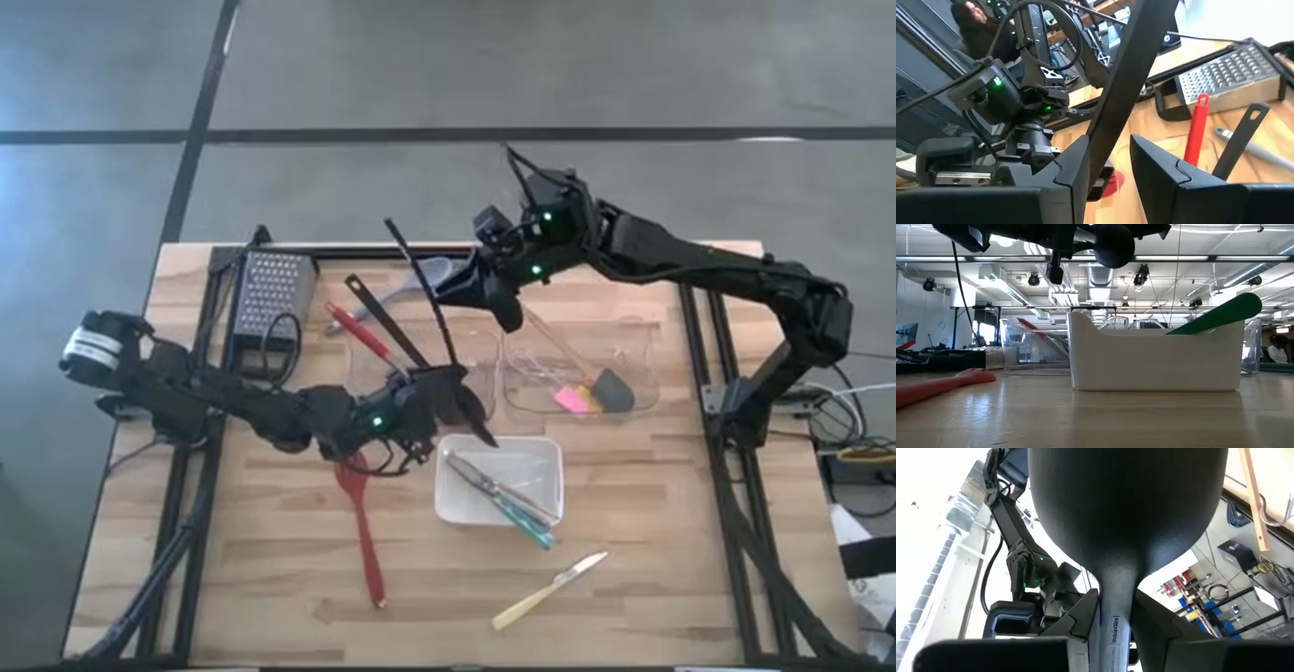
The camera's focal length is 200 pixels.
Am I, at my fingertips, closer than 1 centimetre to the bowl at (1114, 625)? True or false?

False

